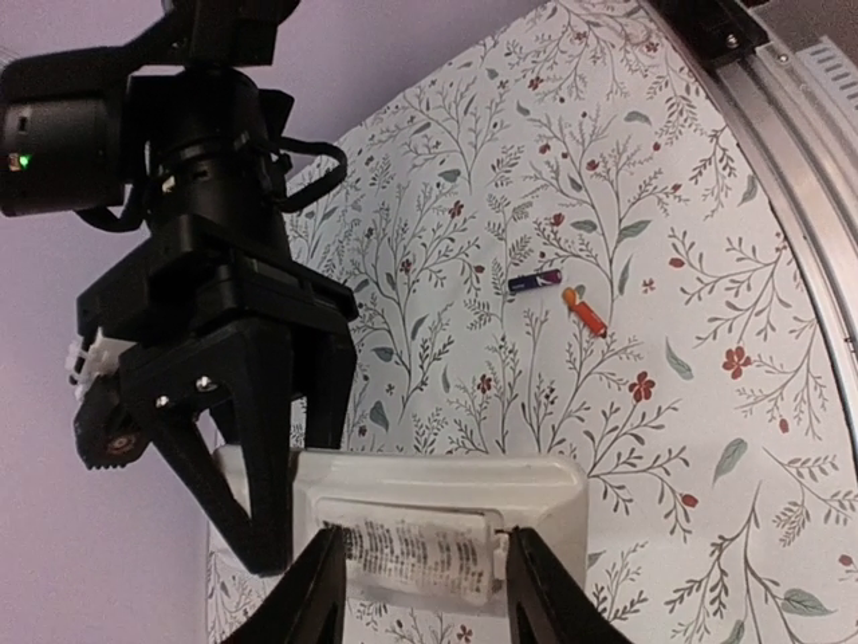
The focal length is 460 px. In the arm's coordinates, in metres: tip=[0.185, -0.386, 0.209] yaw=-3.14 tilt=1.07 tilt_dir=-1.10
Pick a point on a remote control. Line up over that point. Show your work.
Remote control: at (449, 487)
Going straight down, the gripper lands at: (475, 548)
Error right in the image ≈ -0.007 m
Error up in the image ≈ 0.016 m
Image right, in the arm's axes = (cos(yaw), sin(yaw)) = (cos(-3.14), sin(-3.14)) = (-1.000, -0.002)
Image up, in the arm's axes = (-sin(yaw), cos(yaw)) = (0.002, -1.000)
Move = error right · image right + error up · image up = -0.007 · (-1.000, -0.002) + 0.016 · (0.002, -1.000) = (0.007, -0.016) m
New position = tip + move = (0.185, -0.386) + (0.007, -0.016) = (0.192, -0.402) m
Length of the move = √(0.007² + (-0.016)²) = 0.017 m
Lined up already (within 0.02 m)? 0.017 < 0.02, so yes
